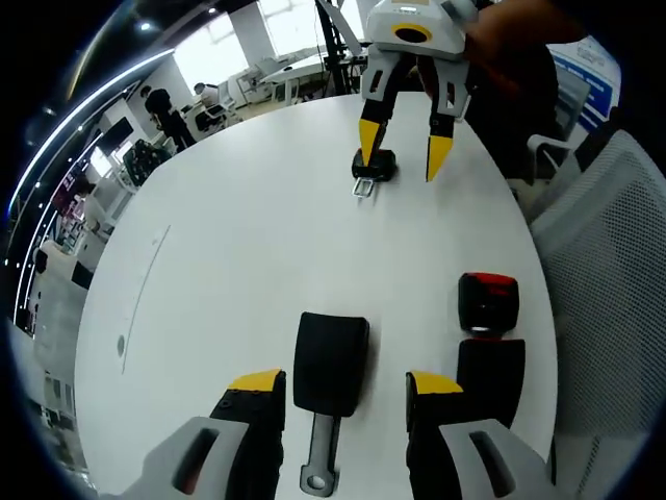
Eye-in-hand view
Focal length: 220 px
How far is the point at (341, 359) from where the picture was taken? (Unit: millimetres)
Depth: 136 mm.

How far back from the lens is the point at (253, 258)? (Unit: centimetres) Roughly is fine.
23 cm.

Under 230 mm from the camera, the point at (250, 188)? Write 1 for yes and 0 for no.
0

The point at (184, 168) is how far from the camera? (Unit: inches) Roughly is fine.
Close to 18 in.

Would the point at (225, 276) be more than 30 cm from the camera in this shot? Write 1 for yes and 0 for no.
0

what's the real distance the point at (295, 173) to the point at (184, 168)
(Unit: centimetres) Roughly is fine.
approx 43 cm

